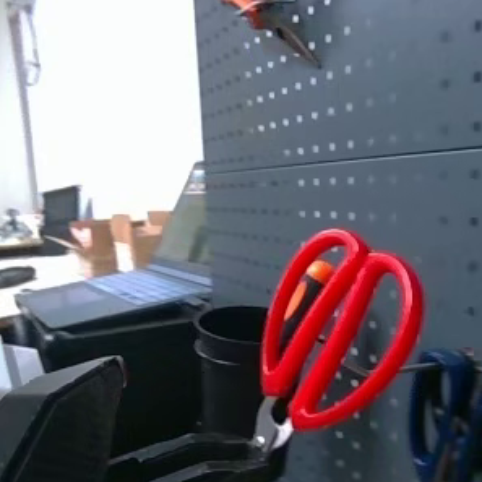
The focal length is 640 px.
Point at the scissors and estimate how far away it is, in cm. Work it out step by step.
Pixel: (286, 377)
Endpoints: (280, 447), (377, 252)
Size in pixels = √((377 − 280)² + (447 − 252)²) = 218 px
Physical size ≈ 9.2 cm
Distance from the camera = focal length × physical size / size in pixels = 640 × 9.2 / 218 = 27.0 cm
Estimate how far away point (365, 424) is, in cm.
45.1
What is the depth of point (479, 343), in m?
0.331
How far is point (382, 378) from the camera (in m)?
0.265
